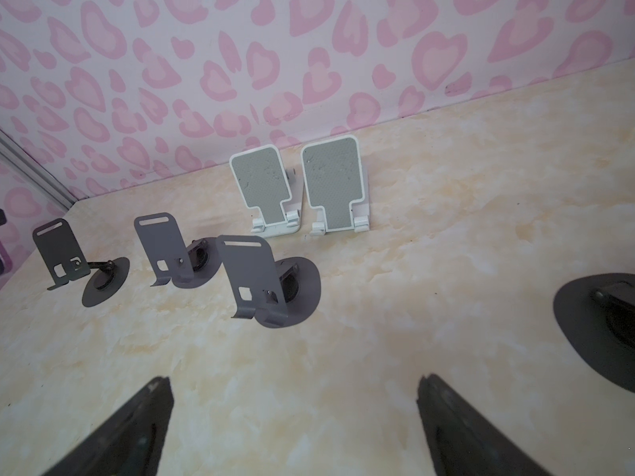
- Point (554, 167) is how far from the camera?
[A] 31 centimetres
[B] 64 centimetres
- [A]
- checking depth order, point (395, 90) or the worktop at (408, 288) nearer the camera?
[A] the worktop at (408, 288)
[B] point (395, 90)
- [A]
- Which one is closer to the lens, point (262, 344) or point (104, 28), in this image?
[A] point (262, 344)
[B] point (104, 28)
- [A]
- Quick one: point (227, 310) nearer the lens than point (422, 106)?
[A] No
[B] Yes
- [B]
